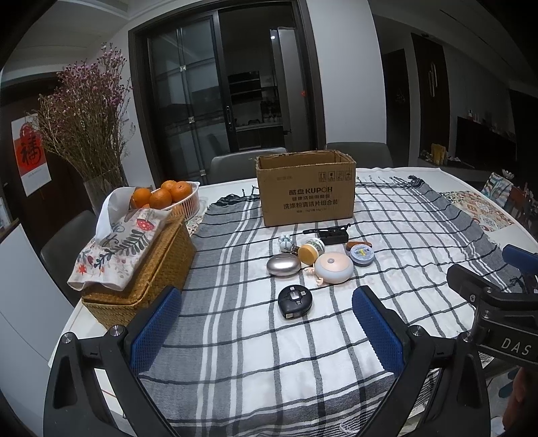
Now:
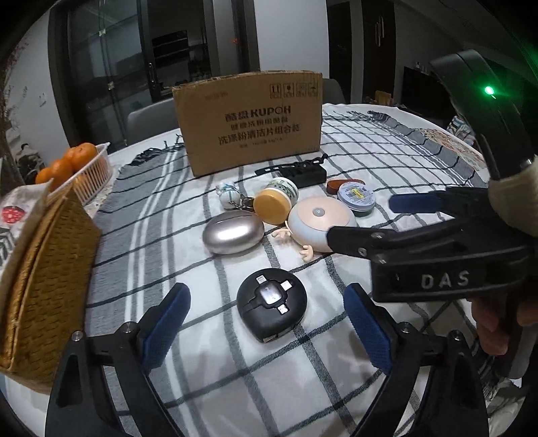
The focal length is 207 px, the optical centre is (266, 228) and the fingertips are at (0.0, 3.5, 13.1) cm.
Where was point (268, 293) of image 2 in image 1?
[293, 294]
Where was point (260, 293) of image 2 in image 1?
[289, 294]
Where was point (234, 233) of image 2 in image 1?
[283, 265]
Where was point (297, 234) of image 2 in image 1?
[316, 271]
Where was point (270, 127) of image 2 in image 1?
[318, 200]
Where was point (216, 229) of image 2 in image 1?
[274, 262]
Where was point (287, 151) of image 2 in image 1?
[328, 217]
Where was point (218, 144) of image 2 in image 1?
[283, 208]
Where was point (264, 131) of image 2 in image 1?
[313, 203]
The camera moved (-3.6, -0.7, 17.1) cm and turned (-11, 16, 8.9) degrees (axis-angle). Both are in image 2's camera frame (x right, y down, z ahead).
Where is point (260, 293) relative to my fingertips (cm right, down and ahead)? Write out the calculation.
In image 1: (289, 294)
Lens distortion: small
Without the rotation = (289, 294) rotated by (11, -16, -8.9) degrees = (238, 253)
Disparity in y = 253 - 293 = -40 px
Pixels from centre = 253 - 228 = 25 px
Depth = (focal length * move down - pixels from centre * move ahead) / disparity = (207 * (-0.7) - 25 * 17.1) / (-40) = (-144.9 - 427.5) / (-40) = -572.4 / (-40) = 14.3 cm
Right of the camera ~ -0.5 cm
Down from the camera ~ 4.7 cm
From the fingertips = (right, down, depth) - fingertips = (-0.5, 4.7, 14.3) - (0.0, 3.5, 13.1) = (-0.5, 1.2, 1.2) cm
Between the fingers? maybe
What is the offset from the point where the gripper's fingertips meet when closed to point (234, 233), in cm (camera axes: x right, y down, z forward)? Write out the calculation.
In image 1: (283, 265)
Lens distortion: small
Without the rotation = (283, 265) rotated by (11, -16, -8.9) degrees = (227, 226)
Disparity in x = 227 - 234 = -7 px, too small to triangulate
Depth ~ 19.3 cm
Right of the camera = (x - centre x) * depth / focal length = (234 - 266) * 19.3 / 207 = -3.0 cm
Down from the camera = (y - centre y) * depth / focal length = (233 - 228) * 19.3 / 207 = 0.5 cm
From the fingertips = (right, down, depth) - fingertips = (-3.0, 0.5, 19.3) - (0.0, 3.5, 13.1) = (-3.0, -3.0, 6.2) cm
Between the fingers? no
